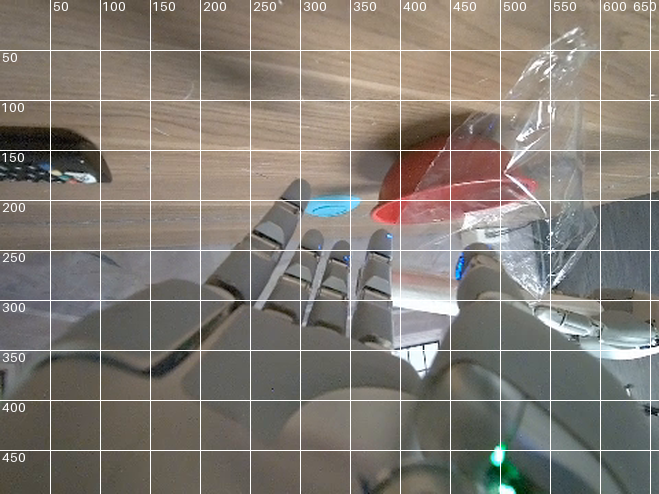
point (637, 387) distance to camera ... 1.592 meters.
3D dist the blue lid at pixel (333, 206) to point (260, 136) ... 0.220 meters.
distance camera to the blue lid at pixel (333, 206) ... 0.463 meters.
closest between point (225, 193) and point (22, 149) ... Point (22, 149).
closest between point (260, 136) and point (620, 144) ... Point (260, 136).
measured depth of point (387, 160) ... 0.333 meters.
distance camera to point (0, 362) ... 0.600 meters.
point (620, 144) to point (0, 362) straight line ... 1.041 meters.
